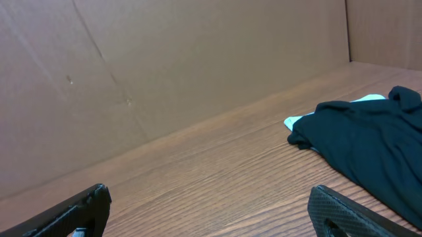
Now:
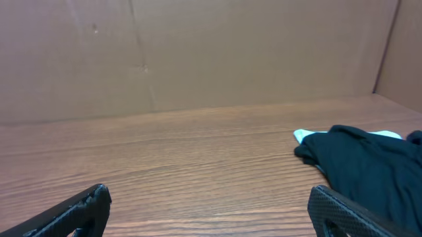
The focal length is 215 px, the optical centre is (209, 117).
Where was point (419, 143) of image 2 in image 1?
[399, 98]
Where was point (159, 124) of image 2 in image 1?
[155, 152]
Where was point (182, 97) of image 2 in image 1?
[171, 119]
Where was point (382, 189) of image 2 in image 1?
[375, 153]
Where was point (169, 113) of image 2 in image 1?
[163, 138]
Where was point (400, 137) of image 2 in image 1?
[382, 97]
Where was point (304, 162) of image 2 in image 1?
[299, 148]
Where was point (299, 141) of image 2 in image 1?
[290, 129]
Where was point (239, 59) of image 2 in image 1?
[213, 68]
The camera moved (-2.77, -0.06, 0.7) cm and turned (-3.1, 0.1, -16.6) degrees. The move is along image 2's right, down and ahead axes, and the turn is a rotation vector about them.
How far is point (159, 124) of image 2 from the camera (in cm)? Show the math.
Match in image 1: (155, 152)
Lens distortion: small
Corrected for the turn = (155, 152) rotated by (3.1, -0.1, 16.6) degrees = (149, 124)
Shift in x = 149 − 159 = -10 px
Pixels from centre = 149 − 209 = -60 px
Depth = (focal length × move right − pixels from centre × move ahead) ÷ shift = (215 × (-2.77) − (-60) × 0.7) ÷ (-10) = (-595.55 − (-42)) ÷ (-10) = -553.55 ÷ (-10) = 55.4 cm
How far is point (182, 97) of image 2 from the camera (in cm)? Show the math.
Match in image 1: (171, 119)
Lens distortion: small
Corrected for the turn = (171, 119) rotated by (3.1, -0.1, 16.6) degrees = (173, 96)
Shift in x = 173 − 182 = -9 px, too small to triangulate
Depth by eye ≈ 62.0 cm
